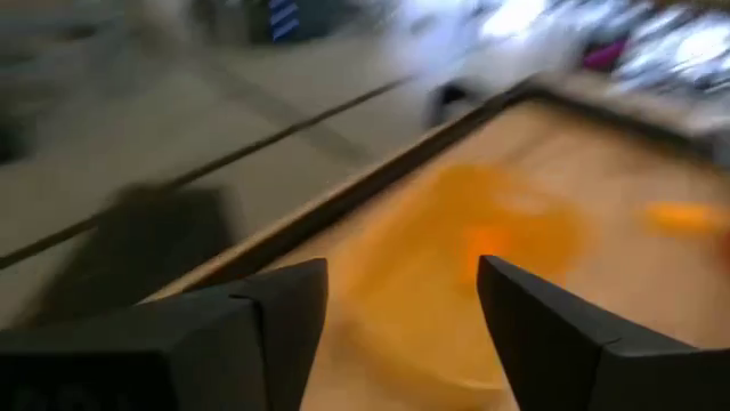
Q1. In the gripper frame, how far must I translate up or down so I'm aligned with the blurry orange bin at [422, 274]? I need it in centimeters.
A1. 12.2 cm down

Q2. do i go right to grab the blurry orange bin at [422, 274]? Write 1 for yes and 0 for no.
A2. 1

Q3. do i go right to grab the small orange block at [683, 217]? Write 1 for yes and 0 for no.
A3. 1

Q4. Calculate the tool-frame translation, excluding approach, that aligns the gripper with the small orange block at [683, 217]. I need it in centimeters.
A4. 33.3 cm right; 9.0 cm down

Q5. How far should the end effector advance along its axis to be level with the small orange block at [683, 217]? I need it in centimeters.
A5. 27.6 cm

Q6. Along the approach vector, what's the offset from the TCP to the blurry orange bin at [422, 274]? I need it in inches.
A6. 8.3 in

